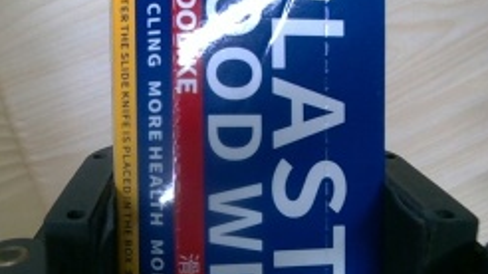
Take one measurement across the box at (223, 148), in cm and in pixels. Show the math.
Physical span ≈ 5.3 cm
Edge pixels: (116, 148), (381, 148)
Span in pixels = 381 − 116 = 265 px
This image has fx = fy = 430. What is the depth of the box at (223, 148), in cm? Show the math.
Distance = focal length × physical span ÷ span in pixels = 430 × 5.3 ÷ 265 = 8.6 cm
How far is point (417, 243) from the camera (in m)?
0.075
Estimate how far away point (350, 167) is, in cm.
8.5
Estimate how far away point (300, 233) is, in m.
0.085
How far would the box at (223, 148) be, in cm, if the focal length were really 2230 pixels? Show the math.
Distance = focal length × physical span ÷ span in pixels = 2230 × 5.3 ÷ 265 = 44.6 cm
